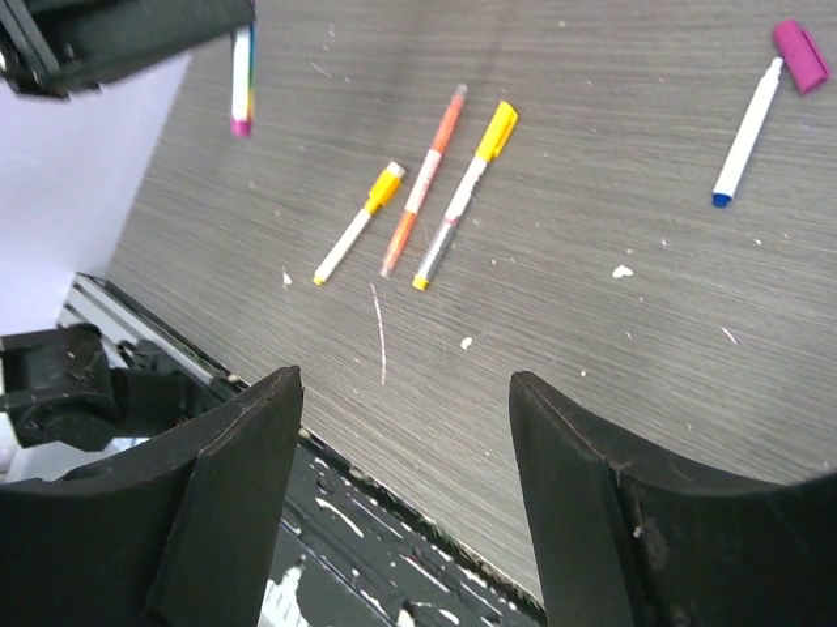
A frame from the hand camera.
> If this photo were cut into a left photo and a right photo, which one, left or right, would the magenta cap at pixel [806, 64] mostly be missing from?
left
> Suppose someone stood far beyond both objects, looking straight back toward the camera. Which would be farther from them, the magenta cap at pixel [806, 64] or the yellow pen cap at pixel [387, 183]?
the magenta cap
> If the magenta cap at pixel [806, 64] is the target, which direction of camera turn would correct the aim, left or right?
right
